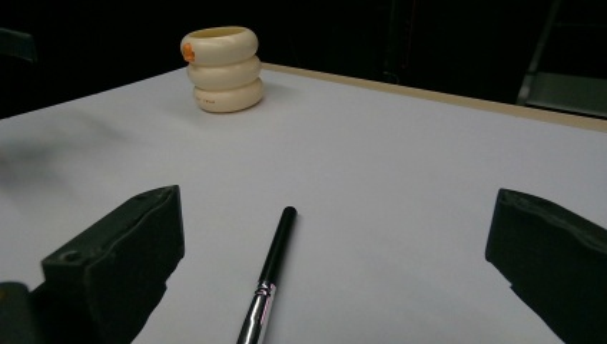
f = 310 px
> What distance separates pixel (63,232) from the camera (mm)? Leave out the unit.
253
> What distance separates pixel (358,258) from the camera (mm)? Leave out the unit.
211
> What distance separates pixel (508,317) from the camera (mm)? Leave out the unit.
169
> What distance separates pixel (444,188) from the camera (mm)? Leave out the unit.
267
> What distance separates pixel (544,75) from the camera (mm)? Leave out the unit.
1396
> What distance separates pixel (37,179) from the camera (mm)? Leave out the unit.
326
